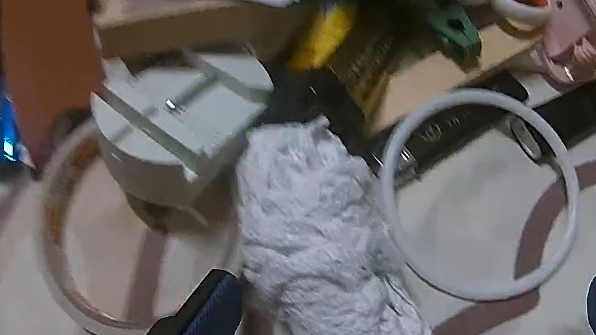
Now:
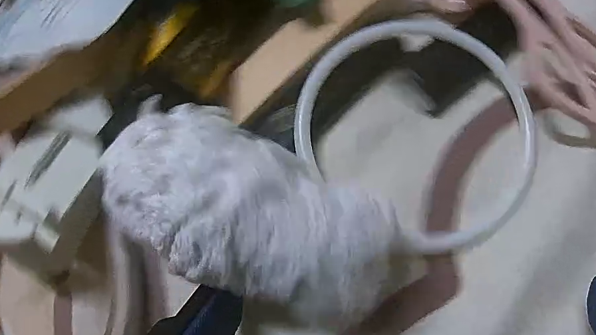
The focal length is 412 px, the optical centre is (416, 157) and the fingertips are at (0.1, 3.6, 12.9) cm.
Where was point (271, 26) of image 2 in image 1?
[419, 49]
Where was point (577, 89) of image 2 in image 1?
out of view
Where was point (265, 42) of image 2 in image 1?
[417, 63]
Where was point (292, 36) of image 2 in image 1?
[441, 66]
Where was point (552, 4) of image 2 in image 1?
out of view
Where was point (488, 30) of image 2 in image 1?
[587, 106]
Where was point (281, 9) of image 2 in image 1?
[449, 43]
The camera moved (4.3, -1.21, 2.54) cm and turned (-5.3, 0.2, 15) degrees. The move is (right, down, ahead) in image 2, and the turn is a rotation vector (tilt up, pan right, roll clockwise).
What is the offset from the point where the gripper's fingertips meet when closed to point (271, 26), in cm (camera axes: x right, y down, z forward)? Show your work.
Match in image 1: (419, 49)
Lens distortion: too large to triangulate
Estimated depth ≈ 14.1 cm
Right of the camera ≈ -5.4 cm
Down from the camera ≈ -4.8 cm
From the fingertips = (right, down, depth) - fingertips = (-5.4, -4.8, 14.1) - (0.1, 3.6, 12.9) = (-5.5, -8.4, 1.2) cm
If I closed now, would that point be between the fingertips? no
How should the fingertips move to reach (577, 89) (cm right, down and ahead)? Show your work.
Match in image 1: out of view, so can't triangulate
Estimated depth ≈ 15.0 cm
Right of the camera ≈ 6.2 cm
Down from the camera ≈ -2.6 cm
From the fingertips = (right, down, depth) - fingertips = (6.2, -2.6, 15.0) - (0.1, 3.6, 12.9) = (6.1, -6.2, 2.1) cm
If I closed now, would that point be between the fingertips? no
